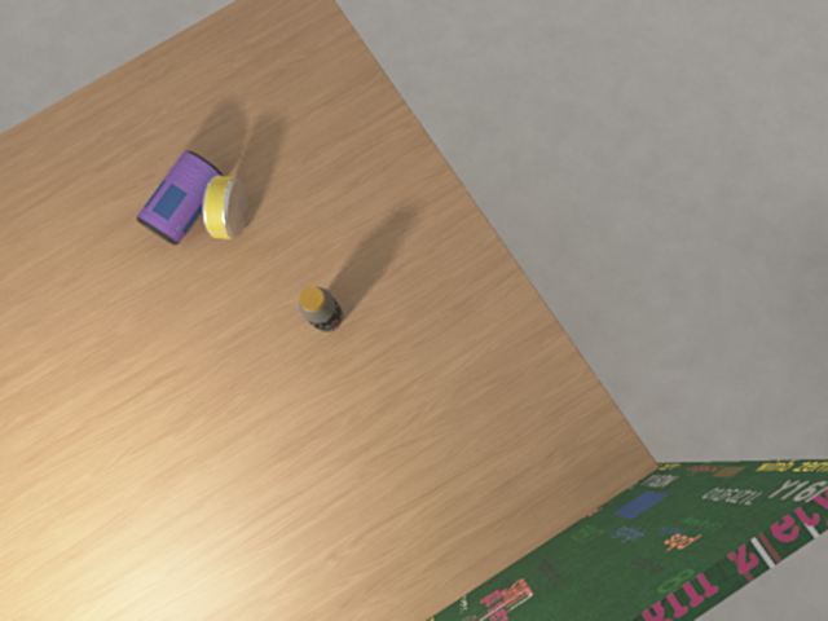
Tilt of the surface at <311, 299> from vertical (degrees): 90
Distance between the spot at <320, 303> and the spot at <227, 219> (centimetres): 18.8
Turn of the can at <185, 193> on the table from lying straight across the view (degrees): 58
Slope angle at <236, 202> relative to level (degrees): 90
